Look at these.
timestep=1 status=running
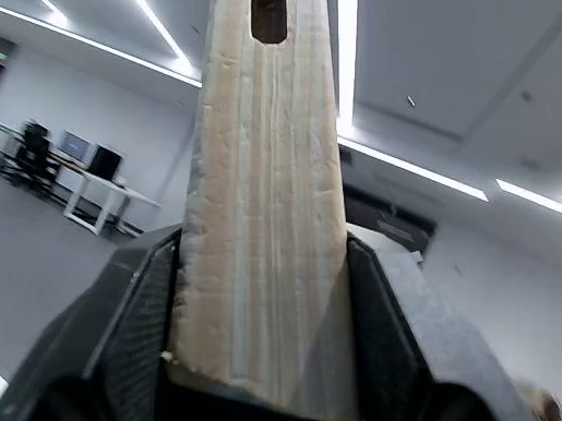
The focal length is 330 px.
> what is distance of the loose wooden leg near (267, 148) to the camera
89 millimetres
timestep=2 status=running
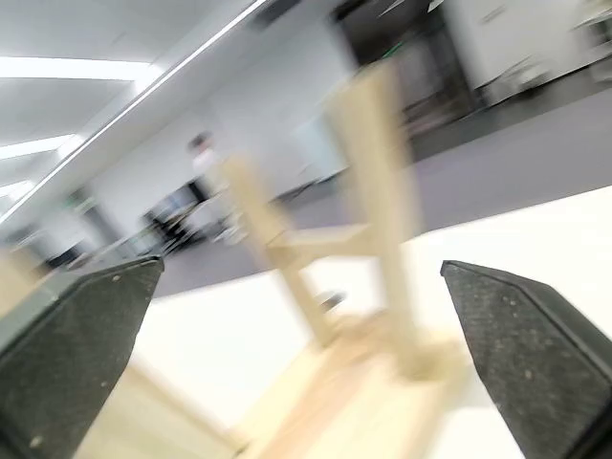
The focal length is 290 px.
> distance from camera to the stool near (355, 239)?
203 millimetres
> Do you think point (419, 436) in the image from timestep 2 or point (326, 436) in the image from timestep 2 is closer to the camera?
Point (419, 436) in the image from timestep 2
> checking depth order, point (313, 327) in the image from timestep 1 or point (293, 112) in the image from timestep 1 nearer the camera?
Point (313, 327) in the image from timestep 1
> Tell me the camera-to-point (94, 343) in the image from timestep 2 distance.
64 millimetres
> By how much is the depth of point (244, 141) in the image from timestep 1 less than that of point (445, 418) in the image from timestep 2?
106 millimetres
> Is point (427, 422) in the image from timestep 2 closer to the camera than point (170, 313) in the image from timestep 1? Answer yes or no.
No
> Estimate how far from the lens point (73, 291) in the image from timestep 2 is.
59 millimetres
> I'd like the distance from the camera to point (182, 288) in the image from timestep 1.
73 millimetres
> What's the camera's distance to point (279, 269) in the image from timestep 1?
77 millimetres
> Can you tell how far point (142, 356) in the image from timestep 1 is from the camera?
61 millimetres
